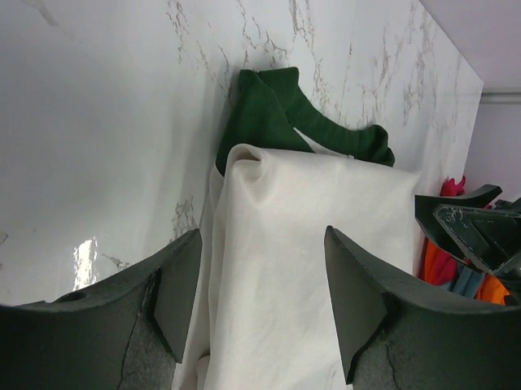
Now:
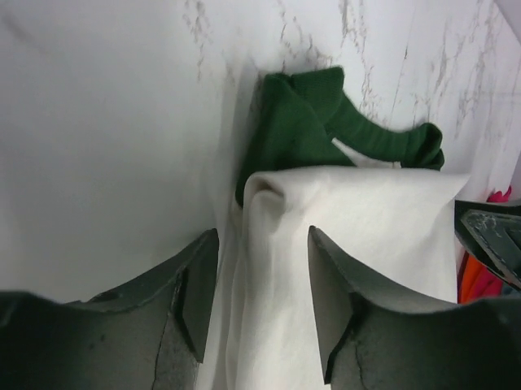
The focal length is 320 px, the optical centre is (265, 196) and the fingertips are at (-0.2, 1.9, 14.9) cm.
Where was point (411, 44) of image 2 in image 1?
[354, 42]
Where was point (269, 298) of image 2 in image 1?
[246, 248]
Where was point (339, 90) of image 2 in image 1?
[296, 85]
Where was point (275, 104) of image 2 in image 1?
[248, 87]
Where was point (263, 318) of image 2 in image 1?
[240, 264]
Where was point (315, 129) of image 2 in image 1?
[279, 115]
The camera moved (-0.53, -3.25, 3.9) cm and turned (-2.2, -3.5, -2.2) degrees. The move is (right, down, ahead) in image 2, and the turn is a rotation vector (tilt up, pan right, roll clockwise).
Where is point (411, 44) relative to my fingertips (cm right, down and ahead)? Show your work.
In image 1: (354, 42)
Lens distortion: small
With the camera's turn undone = (354, 42) rotated by (2.2, 3.5, 2.2) degrees = (384, 27)
Shift in x = 384 - 411 = -27 px
Pixels from centre = 384 - 265 = 119 px
Depth = (focal length × move right - pixels from centre × move ahead) / shift = (320 × (-0.53) - 119 × 3.9) / (-27) = (-169.6 - 464.1) / (-27) = -633.7 / (-27) = 23.5 cm
Right of the camera ≈ 10.9 cm
Down from the camera ≈ -11.3 cm
Offset = (right, down, depth) - fingertips = (10.9, -11.3, 23.5) - (-0.2, 1.9, 14.9) = (11.1, -13.2, 8.6) cm
Between the fingers? no
